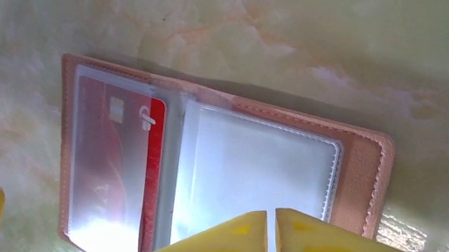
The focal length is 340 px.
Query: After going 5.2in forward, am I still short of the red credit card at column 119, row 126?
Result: No
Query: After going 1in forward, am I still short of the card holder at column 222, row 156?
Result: Yes
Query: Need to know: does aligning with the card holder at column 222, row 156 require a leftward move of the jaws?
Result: Yes
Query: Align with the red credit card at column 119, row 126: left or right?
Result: I'm going with left.
